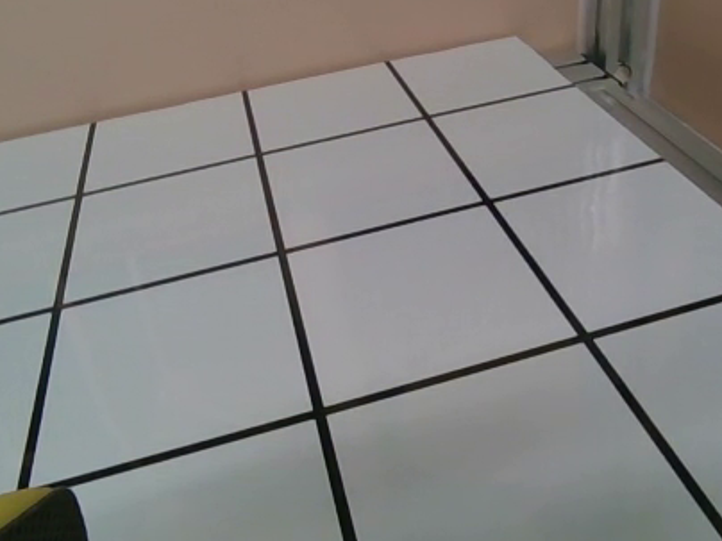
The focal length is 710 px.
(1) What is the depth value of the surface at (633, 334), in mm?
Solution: 256
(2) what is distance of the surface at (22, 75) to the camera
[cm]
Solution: 45.2
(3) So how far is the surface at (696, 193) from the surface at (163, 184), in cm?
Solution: 27.3
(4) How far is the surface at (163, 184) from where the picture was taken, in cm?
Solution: 39.1
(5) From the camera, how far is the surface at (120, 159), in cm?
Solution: 42.3
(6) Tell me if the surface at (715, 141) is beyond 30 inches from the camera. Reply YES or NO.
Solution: NO.
